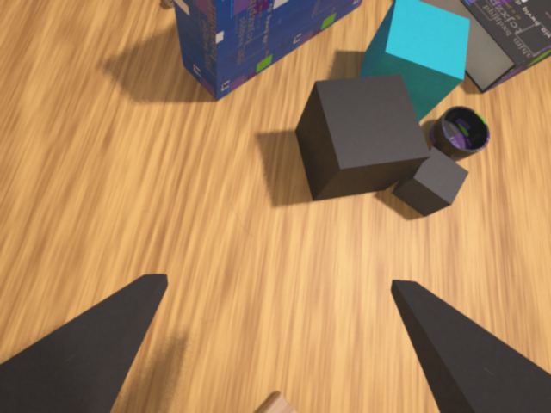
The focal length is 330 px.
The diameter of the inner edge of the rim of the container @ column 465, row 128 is 4 cm.
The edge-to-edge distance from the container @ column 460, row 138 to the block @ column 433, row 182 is 2 cm.
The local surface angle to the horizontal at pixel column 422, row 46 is 0°.
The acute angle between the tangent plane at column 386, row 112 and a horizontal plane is 0°.
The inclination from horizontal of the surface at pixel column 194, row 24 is 90°.
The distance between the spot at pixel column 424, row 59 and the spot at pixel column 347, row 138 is 8 cm.
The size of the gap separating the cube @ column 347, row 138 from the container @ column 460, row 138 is 5 cm.
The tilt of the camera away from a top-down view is 20°.
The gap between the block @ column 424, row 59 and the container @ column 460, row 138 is 1 cm.
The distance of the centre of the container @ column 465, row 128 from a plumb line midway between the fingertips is 20 cm.
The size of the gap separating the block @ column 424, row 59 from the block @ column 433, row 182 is 4 cm.
